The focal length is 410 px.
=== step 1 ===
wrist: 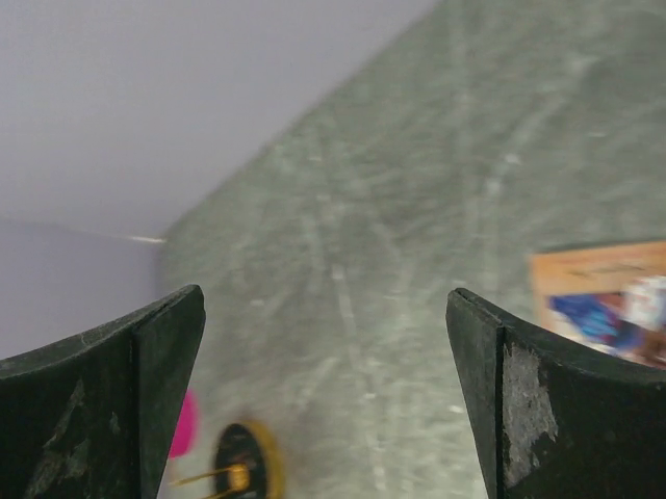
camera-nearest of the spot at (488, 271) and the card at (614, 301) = The card at (614, 301).
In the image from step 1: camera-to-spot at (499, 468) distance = 10.2 cm.
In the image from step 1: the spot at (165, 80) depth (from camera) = 55.6 cm.
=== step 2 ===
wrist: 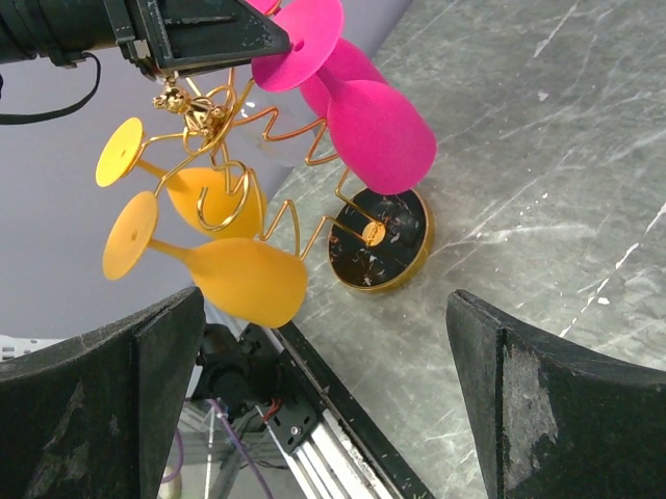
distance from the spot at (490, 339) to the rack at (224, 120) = 29.4 cm.
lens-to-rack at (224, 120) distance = 33.6 cm.
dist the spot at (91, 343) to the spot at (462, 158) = 50.7 cm.
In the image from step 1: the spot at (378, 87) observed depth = 57.3 cm.
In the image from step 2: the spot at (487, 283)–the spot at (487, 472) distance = 36.3 cm.
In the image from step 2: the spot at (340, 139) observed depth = 34.4 cm.
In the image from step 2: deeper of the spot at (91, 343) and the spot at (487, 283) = The spot at (487, 283).
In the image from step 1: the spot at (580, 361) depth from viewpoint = 8.0 cm.
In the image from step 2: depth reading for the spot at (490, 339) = 10.8 cm.
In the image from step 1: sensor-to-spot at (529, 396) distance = 8.7 cm.
